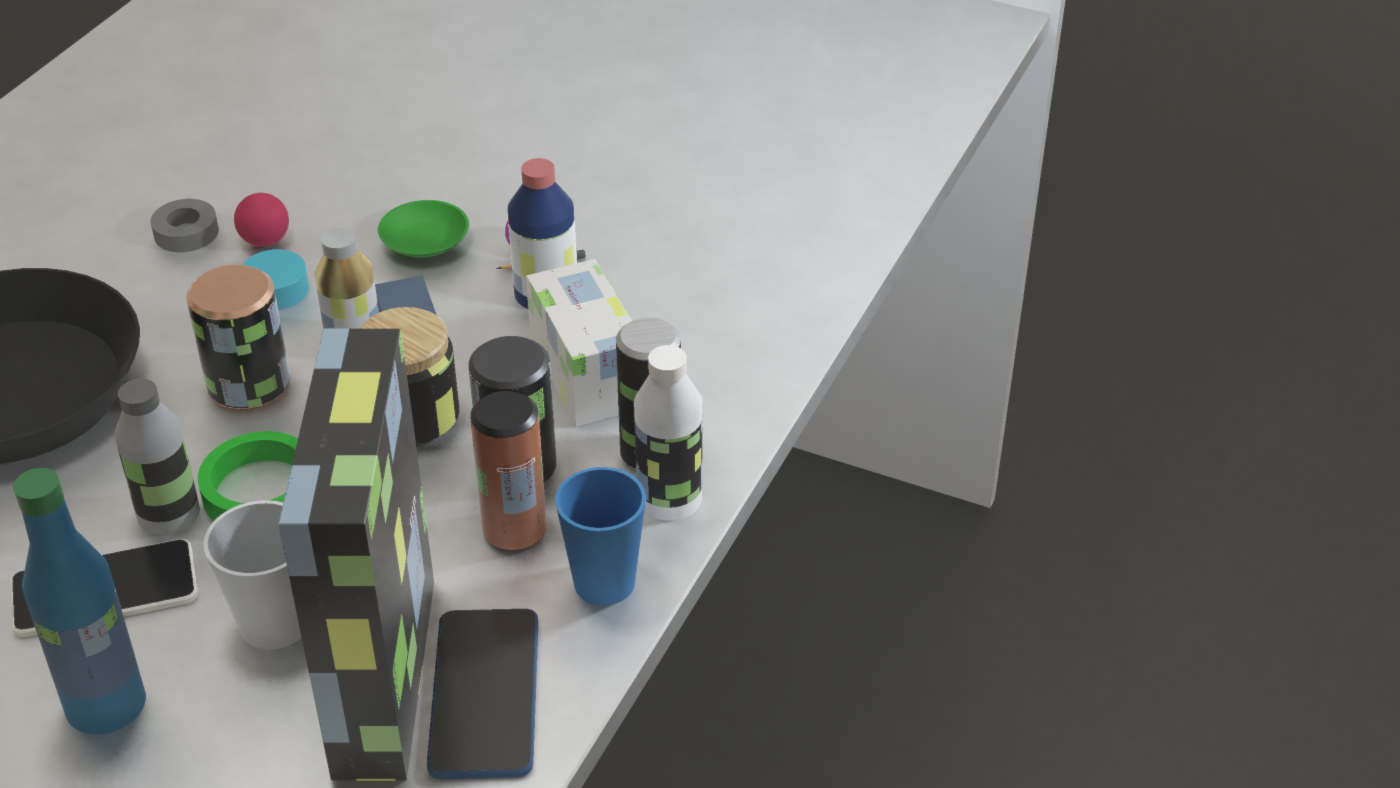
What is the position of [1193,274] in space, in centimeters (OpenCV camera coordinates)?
(79.8, -19.3, 313.8)

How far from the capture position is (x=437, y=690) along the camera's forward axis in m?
1.462

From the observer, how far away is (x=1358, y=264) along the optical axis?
3.158m

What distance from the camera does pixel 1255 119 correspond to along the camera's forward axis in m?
3.475

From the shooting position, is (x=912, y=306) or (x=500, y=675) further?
(x=912, y=306)

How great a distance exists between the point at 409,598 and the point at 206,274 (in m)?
0.418

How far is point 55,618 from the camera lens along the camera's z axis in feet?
4.450

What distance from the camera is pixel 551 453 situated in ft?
5.343

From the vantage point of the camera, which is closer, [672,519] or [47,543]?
[47,543]

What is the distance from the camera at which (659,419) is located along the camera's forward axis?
5.041ft

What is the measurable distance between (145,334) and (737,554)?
108.3 cm

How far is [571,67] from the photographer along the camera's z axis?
213.1 centimetres

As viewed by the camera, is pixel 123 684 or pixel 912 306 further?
pixel 912 306

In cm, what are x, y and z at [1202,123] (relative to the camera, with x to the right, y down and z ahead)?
(89.7, -48.3, 346.5)

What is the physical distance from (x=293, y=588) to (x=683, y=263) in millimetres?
694

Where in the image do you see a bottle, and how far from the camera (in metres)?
[155, 460], 1.542 metres

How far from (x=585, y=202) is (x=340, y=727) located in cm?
72.9

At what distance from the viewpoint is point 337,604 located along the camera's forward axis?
4.212ft
